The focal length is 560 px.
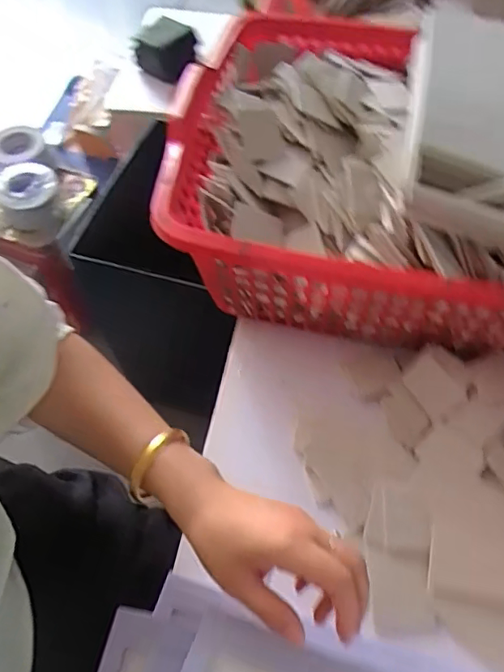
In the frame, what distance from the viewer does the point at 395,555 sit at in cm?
47.5

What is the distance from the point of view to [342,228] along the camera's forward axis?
0.532 meters

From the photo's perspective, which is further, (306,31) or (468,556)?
(306,31)

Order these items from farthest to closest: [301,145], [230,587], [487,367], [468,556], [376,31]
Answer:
[376,31] > [301,145] > [487,367] > [468,556] > [230,587]

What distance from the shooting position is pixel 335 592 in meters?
0.350

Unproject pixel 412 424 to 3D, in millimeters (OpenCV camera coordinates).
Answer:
(155, 85, 527)

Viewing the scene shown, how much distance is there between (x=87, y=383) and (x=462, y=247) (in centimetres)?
33.4

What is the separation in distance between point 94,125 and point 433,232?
1320mm

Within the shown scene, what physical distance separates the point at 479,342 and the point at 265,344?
0.217 metres

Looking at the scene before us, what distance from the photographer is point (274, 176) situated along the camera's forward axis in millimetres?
570

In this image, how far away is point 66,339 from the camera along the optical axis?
459 millimetres

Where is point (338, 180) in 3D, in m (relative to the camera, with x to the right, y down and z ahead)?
(0.085, -0.152, 0.547)

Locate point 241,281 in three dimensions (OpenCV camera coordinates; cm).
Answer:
(-1.0, -5.2, 54.0)

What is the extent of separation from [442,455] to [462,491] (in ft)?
0.118

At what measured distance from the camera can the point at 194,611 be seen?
453mm

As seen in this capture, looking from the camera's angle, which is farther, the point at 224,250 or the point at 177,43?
the point at 177,43

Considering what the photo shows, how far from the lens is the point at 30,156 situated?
4.194 ft

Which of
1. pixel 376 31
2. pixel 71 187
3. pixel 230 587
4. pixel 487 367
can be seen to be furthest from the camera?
pixel 71 187

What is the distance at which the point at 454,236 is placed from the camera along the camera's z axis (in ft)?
1.541

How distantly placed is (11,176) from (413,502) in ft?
3.710

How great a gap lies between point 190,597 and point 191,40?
1366 millimetres

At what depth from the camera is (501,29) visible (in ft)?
1.924
